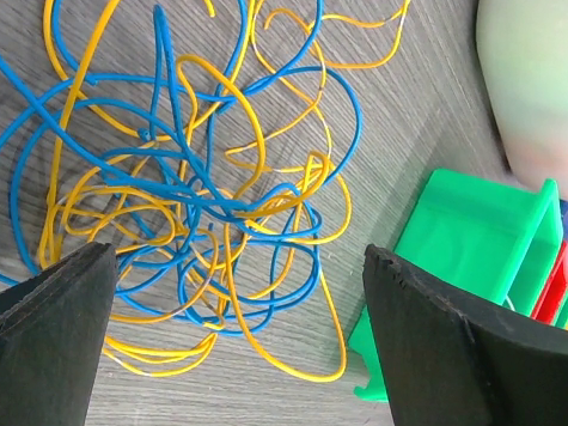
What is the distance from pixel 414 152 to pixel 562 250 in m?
0.166

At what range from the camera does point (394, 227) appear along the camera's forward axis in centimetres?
33.8

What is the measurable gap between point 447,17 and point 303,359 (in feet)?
0.776

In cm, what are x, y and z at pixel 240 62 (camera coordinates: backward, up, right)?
(-17.7, 5.7, -1.7)

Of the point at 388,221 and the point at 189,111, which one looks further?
the point at 388,221

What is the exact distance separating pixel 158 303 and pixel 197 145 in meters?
0.069

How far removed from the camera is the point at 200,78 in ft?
0.577

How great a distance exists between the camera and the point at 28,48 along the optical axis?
0.128 m

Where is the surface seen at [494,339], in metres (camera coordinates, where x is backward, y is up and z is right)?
(-0.077, -0.020, 0.033)

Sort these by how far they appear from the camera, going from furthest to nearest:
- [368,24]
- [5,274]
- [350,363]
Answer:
[350,363], [368,24], [5,274]

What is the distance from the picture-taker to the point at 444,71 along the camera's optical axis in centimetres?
32.1

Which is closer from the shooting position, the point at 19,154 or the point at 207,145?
the point at 19,154

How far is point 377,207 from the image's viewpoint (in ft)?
1.023

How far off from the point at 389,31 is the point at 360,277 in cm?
15.8

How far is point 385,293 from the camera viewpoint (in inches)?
5.08

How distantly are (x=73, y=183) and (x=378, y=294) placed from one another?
10.3cm

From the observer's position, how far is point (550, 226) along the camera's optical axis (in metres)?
0.355

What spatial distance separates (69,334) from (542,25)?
1.022ft

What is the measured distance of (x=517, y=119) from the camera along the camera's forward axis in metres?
0.378

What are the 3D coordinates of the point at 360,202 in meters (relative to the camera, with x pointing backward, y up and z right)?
(-0.294, 0.006, 0.047)

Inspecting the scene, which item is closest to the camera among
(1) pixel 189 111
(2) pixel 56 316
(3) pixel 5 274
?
(2) pixel 56 316

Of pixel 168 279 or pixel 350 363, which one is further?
pixel 350 363

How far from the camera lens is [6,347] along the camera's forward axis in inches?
3.08
